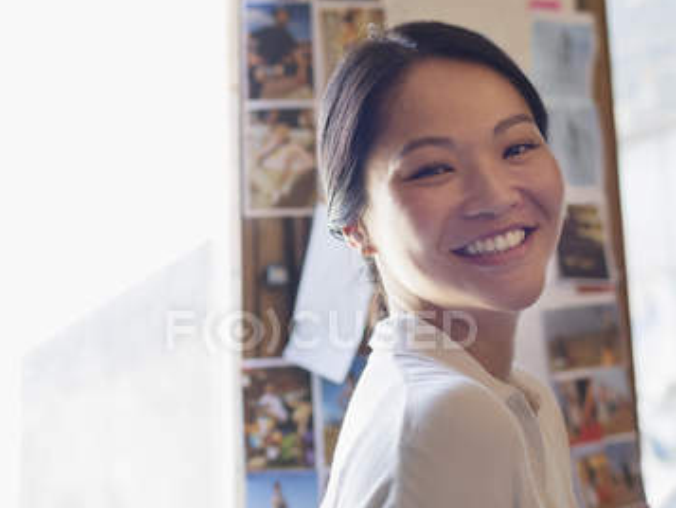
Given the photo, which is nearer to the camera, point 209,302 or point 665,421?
point 209,302

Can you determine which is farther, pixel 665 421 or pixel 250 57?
pixel 665 421

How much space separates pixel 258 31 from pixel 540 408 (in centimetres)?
94

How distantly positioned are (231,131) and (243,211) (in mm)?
154

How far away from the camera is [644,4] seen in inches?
85.5

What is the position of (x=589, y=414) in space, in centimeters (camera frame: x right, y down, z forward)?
(46, 29, 177)

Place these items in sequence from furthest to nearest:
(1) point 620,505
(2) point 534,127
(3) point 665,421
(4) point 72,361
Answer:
(3) point 665,421
(1) point 620,505
(4) point 72,361
(2) point 534,127

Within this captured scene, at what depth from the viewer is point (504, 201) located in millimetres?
786

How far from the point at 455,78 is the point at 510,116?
0.06m

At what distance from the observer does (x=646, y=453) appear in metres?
2.15

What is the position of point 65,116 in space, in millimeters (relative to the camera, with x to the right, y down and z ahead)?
(-444, -223, 1537)

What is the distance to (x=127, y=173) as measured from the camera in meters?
1.57

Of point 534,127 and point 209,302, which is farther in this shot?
point 209,302

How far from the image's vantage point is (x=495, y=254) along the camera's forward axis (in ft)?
2.59

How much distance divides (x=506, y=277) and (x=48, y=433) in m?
0.93

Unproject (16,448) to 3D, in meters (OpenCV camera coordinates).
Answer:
(-0.49, 0.29, 1.44)

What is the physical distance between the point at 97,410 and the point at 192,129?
492mm

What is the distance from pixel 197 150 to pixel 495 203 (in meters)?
0.93

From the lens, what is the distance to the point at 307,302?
155 centimetres

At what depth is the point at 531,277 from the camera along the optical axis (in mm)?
803

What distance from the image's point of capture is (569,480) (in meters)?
0.88

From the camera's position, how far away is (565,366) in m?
1.77

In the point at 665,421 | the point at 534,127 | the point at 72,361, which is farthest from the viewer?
the point at 665,421
